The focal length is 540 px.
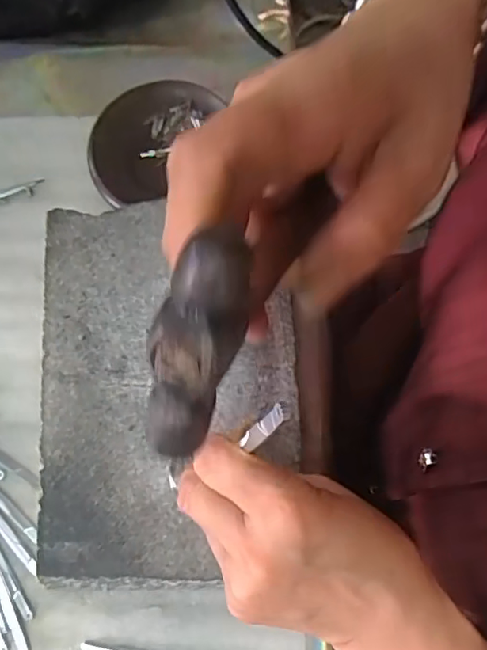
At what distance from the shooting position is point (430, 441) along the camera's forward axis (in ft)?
0.949

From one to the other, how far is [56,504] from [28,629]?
9.5 centimetres

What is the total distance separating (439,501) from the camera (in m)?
0.268

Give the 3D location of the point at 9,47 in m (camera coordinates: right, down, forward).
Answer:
(-0.197, -0.211, 0.496)

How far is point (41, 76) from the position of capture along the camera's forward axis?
48.5 centimetres

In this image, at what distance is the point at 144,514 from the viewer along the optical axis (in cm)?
27.8

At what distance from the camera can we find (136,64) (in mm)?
501

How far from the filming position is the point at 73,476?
281mm

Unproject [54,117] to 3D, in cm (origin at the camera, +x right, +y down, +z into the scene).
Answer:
(-15.2, -14.8, 46.2)

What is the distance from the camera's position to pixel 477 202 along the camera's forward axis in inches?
12.91

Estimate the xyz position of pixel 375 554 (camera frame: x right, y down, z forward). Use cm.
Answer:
(5.3, 9.4, 20.9)

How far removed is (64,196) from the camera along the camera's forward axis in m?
0.431

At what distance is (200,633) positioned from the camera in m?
0.299

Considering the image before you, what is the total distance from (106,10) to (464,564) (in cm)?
49.1
